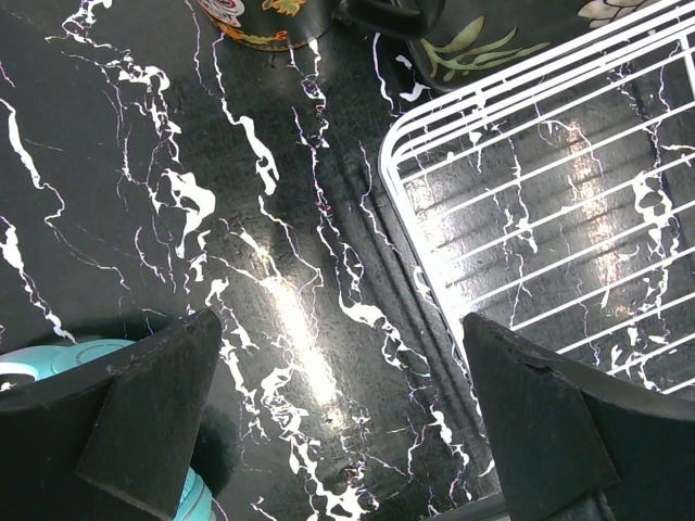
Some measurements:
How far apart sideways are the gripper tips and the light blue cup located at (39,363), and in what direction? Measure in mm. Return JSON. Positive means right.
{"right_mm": -179}

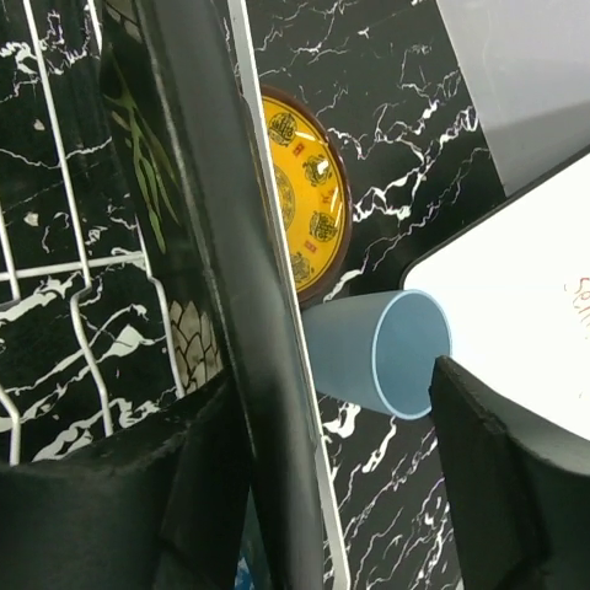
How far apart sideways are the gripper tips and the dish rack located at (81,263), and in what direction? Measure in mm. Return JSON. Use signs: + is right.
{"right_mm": -145}

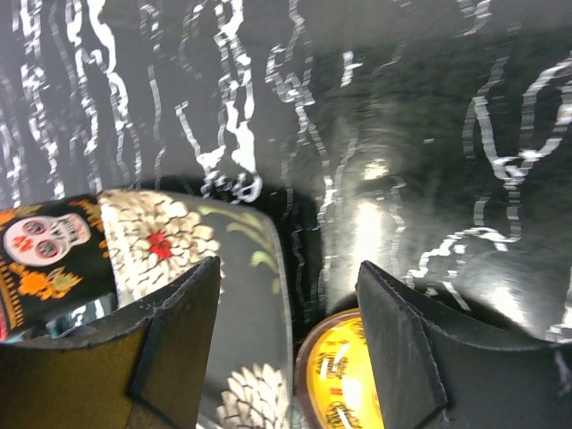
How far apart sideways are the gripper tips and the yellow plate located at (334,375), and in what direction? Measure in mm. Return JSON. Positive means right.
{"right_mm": 32}

